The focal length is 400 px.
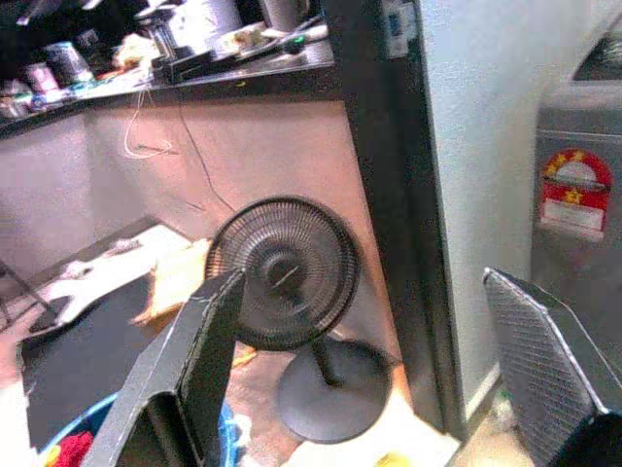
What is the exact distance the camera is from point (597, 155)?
461 mm

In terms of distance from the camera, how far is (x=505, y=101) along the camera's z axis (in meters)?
0.63

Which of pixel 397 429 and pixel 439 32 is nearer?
pixel 439 32

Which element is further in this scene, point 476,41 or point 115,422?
point 476,41

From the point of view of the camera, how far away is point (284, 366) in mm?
1224

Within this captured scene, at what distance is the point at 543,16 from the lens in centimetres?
64.7

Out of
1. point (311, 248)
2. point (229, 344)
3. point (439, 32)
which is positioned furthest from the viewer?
point (311, 248)

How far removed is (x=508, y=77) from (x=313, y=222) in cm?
43.9

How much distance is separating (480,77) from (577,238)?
0.26 m

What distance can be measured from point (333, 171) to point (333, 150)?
0.05m

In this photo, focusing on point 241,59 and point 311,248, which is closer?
point 311,248

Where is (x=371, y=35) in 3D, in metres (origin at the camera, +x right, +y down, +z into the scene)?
(0.071, -0.244, 0.487)

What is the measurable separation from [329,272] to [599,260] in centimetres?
49.1

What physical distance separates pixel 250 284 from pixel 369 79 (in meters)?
0.48

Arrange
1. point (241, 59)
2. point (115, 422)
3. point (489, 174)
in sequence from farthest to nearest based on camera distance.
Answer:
point (241, 59), point (489, 174), point (115, 422)

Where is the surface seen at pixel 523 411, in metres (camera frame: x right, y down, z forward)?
(0.047, 0.040, 0.089)

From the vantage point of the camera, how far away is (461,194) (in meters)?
0.61

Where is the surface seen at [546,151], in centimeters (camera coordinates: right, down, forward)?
(30.4, -10.9, 51.7)

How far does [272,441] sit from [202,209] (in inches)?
34.96

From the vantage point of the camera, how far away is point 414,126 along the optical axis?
53.6 centimetres

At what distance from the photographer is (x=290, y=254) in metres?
0.84

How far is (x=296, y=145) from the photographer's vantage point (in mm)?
866

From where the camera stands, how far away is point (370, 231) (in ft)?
2.71
